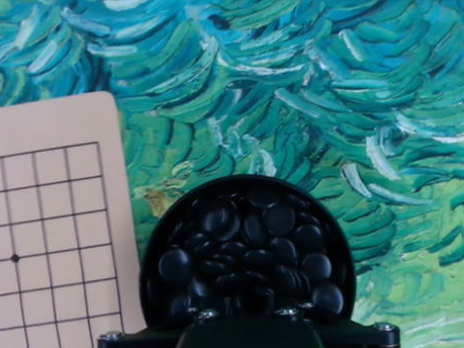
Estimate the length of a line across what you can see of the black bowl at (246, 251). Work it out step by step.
Actual span: about 12.3 cm
Edge pixels: (146, 253), (347, 243)
Span in the image = sqrt((347 - 146)^2 + (253 - 243)^2) = 201 px
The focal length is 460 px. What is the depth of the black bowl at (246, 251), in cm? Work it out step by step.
Distance = focal length * actual span / span in the image = 460 * 12.3 / 201 = 28.1 cm
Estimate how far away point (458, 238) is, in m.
0.32
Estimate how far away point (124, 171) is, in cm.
32.3
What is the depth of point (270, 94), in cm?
32.1
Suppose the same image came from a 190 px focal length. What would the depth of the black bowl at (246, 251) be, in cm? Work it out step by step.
Distance = focal length * actual span / span in the image = 190 * 12.3 / 201 = 11.6 cm
